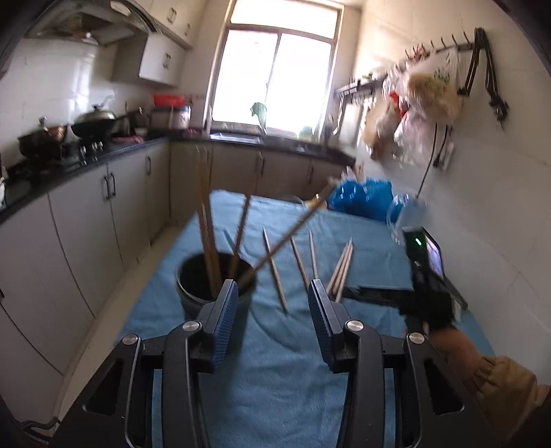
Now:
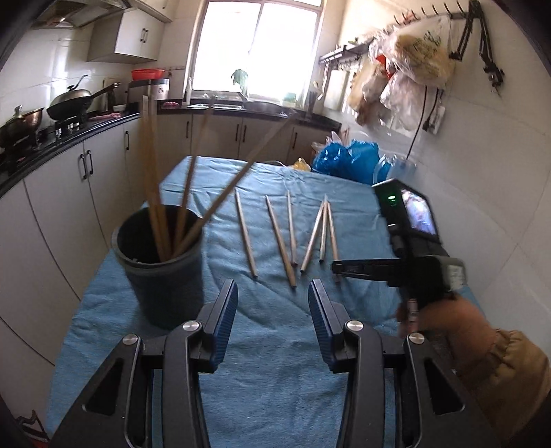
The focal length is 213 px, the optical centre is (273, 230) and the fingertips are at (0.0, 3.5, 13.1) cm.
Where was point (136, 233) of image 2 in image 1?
[194, 272]
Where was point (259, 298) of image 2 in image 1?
[290, 329]
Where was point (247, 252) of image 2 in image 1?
[277, 288]
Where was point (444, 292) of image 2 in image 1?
[449, 320]
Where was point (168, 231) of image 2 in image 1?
[220, 273]
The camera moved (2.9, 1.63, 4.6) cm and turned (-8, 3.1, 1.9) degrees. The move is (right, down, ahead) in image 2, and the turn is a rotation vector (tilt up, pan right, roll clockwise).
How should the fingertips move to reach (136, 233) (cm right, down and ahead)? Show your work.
Same point in image 1: (194, 272)
Lens distortion: too large to triangulate
Depth ~ 16.6 cm
Right of the camera ~ -12.6 cm
Down from the camera ~ 0.2 cm
Offset = (right, down, depth) - fingertips = (-12.6, 0.2, 16.6) - (0.0, 3.5, 13.1) = (-12.6, -3.3, 3.5) cm
Is that point where the fingertips would close? no
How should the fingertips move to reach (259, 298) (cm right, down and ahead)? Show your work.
Same point in image 1: (290, 329)
Lens distortion: too large to triangulate
Depth ~ 24.3 cm
Right of the camera ~ -1.7 cm
Down from the camera ~ 8.0 cm
Offset = (right, down, depth) - fingertips = (-1.7, 8.0, 24.3) - (0.0, 3.5, 13.1) = (-1.7, 4.5, 11.2) cm
Is that point where the fingertips would close? no
